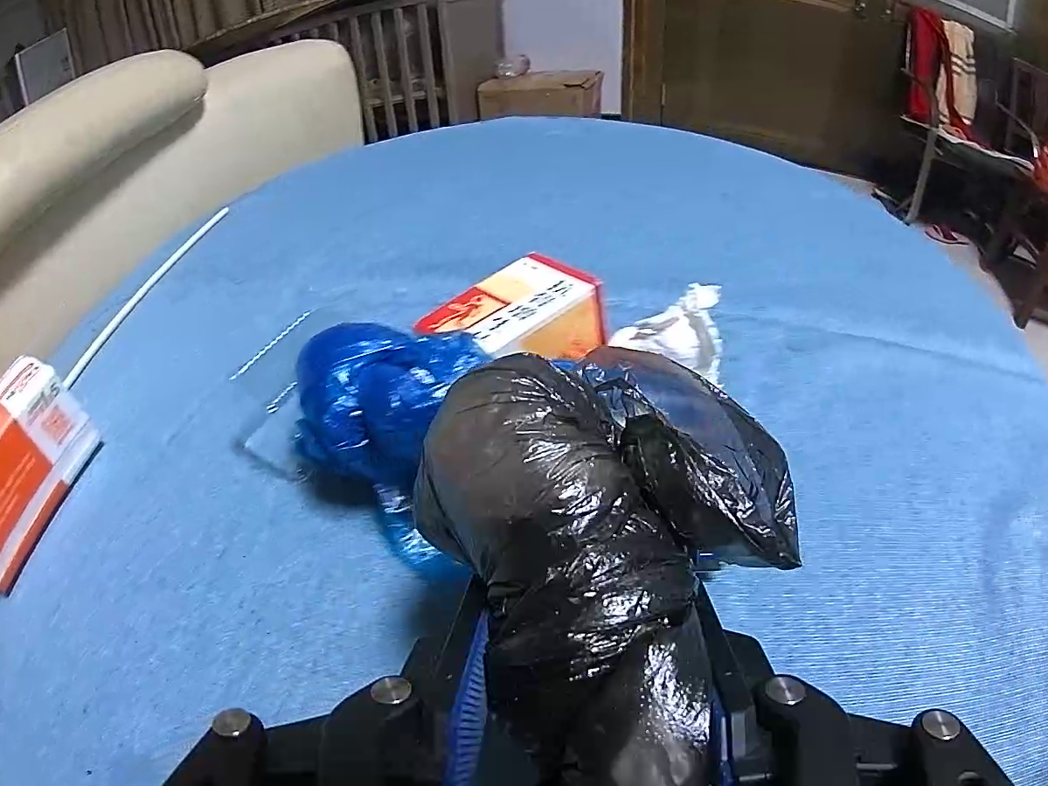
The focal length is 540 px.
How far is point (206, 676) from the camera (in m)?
0.167
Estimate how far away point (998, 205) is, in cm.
170.7
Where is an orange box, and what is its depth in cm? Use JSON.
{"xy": [539, 308], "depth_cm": 23.7}
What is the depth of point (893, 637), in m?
0.176
